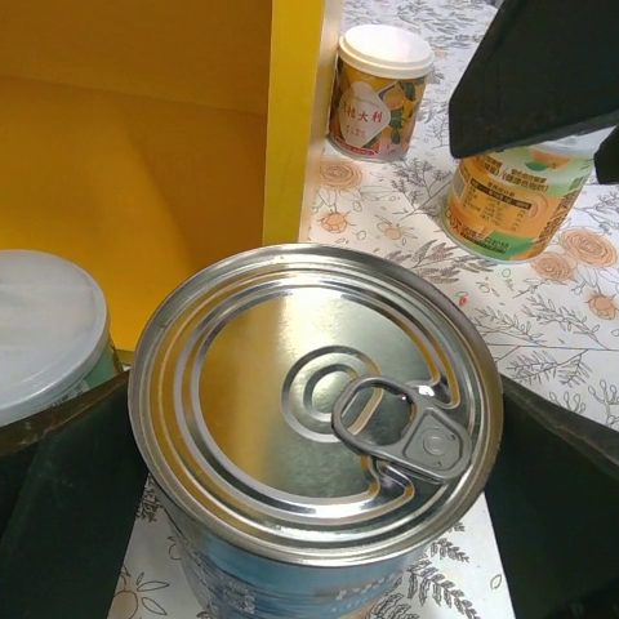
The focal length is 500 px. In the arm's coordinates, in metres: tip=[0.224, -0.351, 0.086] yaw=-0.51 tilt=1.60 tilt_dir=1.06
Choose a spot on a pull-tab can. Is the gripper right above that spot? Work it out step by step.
Pull-tab can: pixel (294, 348)
Where the gripper would land: (309, 379)
Offset right in the picture ≈ -0.007 m
Offset up in the picture ≈ -0.011 m, after correcting for the viewing angle (in raw pixels, the point is above the landing spot)
Picture right, in the arm's axes = (cos(yaw), sin(yaw)) = (cos(-0.51), sin(-0.51)) = (0.873, -0.488)
Picture up, in the arm's axes = (-sin(yaw), cos(yaw)) = (0.488, 0.873)
Move = offset right × picture right + offset up × picture up = -0.007 × (0.873, -0.488) + (-0.011) × (0.488, 0.873) = (-0.011, -0.006) m
Target = tip + move = (0.224, -0.351) + (-0.011, -0.006) = (0.213, -0.357) m
Length of the move = √((-0.011)² + (-0.006)²) = 0.013 m
Lined up (within 0.02 m)? 0.013 < 0.02, so yes
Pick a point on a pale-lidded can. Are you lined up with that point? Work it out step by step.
Pale-lidded can: pixel (4, 329)
Where the gripper would land: (309, 379)
Offset right in the picture ≈ -0.098 m
Offset up in the picture ≈ 0.020 m
Picture right, in the arm's axes = (cos(yaw), sin(yaw)) = (cos(-0.51), sin(-0.51)) = (0.873, -0.488)
Picture up, in the arm's axes = (-sin(yaw), cos(yaw)) = (0.488, 0.873)
Move = offset right × picture right + offset up × picture up = -0.098 × (0.873, -0.488) + 0.020 × (0.488, 0.873) = (-0.076, 0.065) m
Target = tip + move = (0.224, -0.351) + (-0.076, 0.065) = (0.148, -0.286) m
Length of the move = √((-0.076)² + 0.065²) = 0.100 m
Lined up (within 0.02 m)? 0.100 ≥ 0.02, so no
